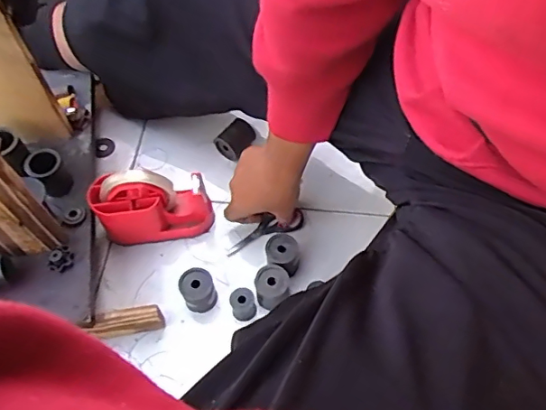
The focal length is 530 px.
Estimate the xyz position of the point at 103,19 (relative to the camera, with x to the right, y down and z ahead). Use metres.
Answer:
(-0.243, -0.265, 0.778)

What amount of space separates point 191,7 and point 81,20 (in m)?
0.207

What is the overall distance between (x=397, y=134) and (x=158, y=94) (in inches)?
16.64

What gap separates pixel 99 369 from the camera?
128mm

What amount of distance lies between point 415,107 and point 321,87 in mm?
124

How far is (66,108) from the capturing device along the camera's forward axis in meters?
0.736

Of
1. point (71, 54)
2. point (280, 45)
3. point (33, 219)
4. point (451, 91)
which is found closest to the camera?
point (451, 91)

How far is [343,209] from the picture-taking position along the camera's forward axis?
2.504ft

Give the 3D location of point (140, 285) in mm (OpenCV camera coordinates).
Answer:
(-174, 107, 700)

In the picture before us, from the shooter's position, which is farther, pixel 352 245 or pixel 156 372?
pixel 352 245

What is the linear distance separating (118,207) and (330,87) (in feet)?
1.076

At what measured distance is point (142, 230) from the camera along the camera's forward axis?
0.706 meters

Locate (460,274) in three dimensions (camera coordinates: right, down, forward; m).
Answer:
(0.092, 0.034, 0.253)

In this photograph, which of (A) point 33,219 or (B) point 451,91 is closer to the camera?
(B) point 451,91

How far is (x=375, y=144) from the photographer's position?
471 mm

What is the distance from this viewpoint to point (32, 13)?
2.132ft

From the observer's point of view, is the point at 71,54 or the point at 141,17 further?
the point at 71,54

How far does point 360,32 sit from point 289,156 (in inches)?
7.45

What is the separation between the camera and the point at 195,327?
690mm

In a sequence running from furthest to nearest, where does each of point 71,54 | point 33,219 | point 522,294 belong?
point 71,54 → point 33,219 → point 522,294

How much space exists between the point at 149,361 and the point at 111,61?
1.421ft

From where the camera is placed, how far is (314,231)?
0.746 meters

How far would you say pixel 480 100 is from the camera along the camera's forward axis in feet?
0.944
